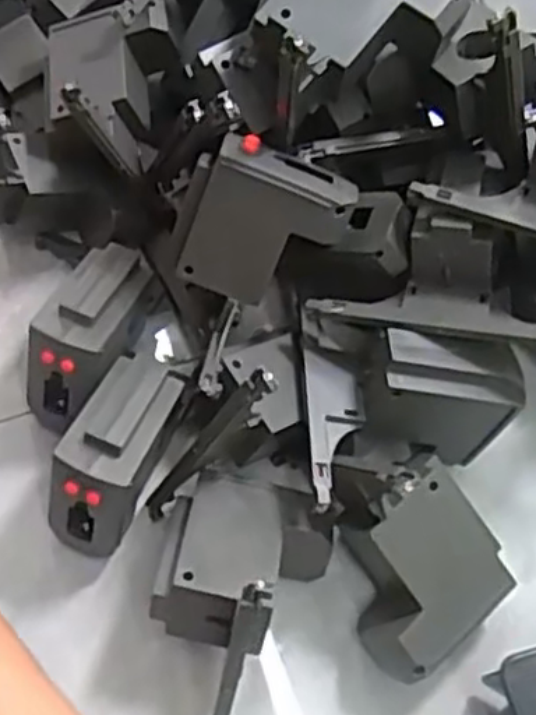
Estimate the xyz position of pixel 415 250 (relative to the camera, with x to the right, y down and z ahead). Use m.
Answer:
(0.076, -0.056, 0.454)

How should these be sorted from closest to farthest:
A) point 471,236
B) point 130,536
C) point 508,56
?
point 508,56, point 471,236, point 130,536

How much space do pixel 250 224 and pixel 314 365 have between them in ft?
0.280

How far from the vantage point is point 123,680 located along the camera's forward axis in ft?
1.502

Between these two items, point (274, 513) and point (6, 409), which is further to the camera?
point (6, 409)

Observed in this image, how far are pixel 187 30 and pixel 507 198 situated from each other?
0.809 feet

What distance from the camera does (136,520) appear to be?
0.498m

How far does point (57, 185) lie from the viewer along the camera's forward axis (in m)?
0.503

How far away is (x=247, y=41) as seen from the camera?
0.447m

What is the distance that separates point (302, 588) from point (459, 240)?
200 mm

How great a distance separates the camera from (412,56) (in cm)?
47.2

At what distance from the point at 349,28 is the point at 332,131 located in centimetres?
7.9

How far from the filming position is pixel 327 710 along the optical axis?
1.537ft

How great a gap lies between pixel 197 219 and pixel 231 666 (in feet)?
0.697

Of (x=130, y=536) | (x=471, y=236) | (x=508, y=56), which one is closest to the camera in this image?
(x=508, y=56)

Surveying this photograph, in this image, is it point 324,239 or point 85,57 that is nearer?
point 324,239

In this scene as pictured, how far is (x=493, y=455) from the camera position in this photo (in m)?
0.518

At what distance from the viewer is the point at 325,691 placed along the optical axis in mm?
471

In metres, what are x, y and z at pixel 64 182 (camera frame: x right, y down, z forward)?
(-0.121, -0.104, 0.504)

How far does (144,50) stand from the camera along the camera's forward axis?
0.510 metres

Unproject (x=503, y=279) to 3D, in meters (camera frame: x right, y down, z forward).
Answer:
(0.135, -0.046, 0.509)

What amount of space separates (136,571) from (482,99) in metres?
0.310

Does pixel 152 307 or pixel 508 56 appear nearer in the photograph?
pixel 508 56
